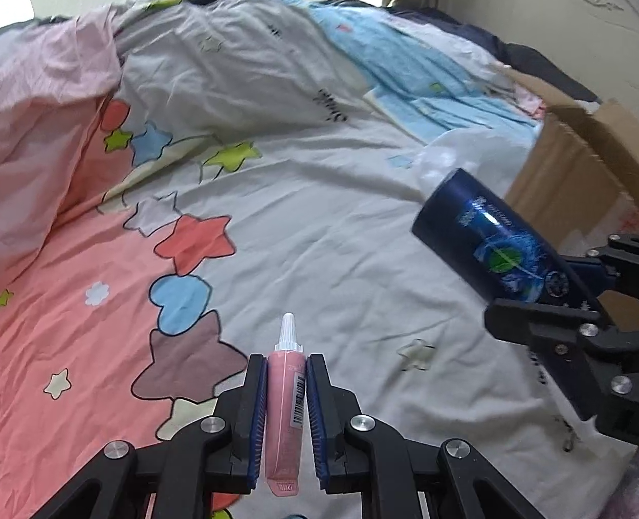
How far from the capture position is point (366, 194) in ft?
1.117

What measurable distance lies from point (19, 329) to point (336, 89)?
0.529 m

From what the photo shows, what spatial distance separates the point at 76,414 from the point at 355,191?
35.2 centimetres

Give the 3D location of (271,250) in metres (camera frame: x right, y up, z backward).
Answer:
(-0.044, 0.009, -0.290)

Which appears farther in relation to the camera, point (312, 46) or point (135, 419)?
point (312, 46)

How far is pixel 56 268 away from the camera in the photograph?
260mm

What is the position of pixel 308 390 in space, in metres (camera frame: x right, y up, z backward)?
(-0.003, -0.046, -0.103)

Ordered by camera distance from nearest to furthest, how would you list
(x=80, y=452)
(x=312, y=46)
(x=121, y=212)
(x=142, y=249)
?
(x=80, y=452) → (x=142, y=249) → (x=121, y=212) → (x=312, y=46)

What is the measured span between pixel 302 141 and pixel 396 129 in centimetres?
15.7

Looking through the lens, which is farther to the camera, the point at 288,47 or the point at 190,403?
the point at 288,47

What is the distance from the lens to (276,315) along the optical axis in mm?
253

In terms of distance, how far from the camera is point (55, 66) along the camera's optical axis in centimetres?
23.1

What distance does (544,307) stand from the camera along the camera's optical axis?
98mm

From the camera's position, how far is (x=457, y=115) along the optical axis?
0.503m

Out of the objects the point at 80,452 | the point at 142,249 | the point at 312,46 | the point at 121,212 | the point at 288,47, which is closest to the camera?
the point at 80,452

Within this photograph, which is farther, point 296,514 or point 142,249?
point 142,249

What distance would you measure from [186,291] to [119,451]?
0.217m

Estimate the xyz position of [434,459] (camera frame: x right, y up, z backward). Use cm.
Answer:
(3.1, -5.0, -6.6)

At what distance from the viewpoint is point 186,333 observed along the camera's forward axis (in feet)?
0.778

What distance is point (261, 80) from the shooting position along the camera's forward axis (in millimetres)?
358

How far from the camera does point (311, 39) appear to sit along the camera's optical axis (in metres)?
0.426

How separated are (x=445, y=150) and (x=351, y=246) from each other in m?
0.177

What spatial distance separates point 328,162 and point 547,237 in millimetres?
251
